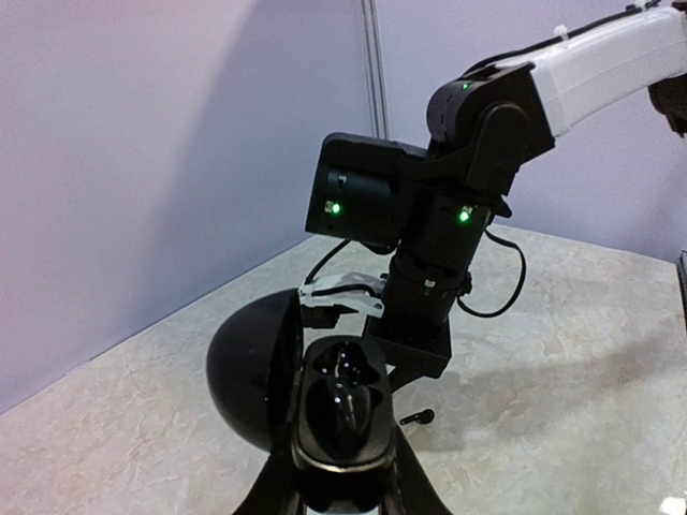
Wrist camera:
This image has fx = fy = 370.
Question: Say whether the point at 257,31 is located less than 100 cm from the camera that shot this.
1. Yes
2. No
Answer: 1

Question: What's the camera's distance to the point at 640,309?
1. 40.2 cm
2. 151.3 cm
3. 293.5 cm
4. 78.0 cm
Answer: 1

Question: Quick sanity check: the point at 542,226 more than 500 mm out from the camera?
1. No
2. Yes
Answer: 2

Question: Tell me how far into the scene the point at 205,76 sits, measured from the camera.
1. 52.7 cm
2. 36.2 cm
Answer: 1

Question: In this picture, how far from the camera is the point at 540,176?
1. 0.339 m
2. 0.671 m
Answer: 2

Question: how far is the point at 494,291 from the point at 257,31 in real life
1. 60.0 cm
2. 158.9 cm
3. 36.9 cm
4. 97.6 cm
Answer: 1

